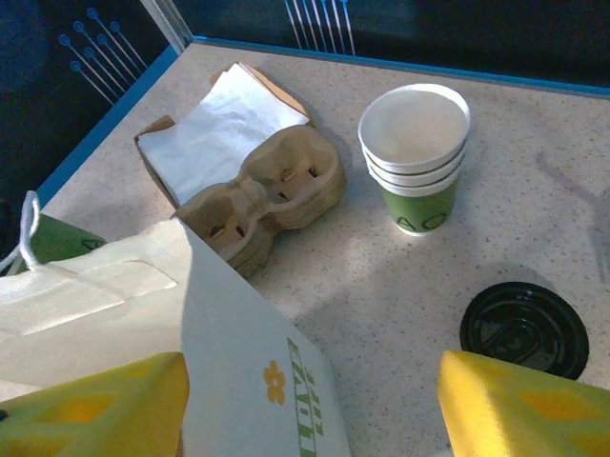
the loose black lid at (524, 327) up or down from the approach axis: down
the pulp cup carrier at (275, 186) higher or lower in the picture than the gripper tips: higher
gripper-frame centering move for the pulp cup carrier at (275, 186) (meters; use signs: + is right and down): [-0.040, 0.078]
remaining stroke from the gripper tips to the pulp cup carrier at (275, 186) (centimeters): 36.3
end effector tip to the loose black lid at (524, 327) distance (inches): 11.3
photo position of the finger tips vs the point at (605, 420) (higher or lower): higher
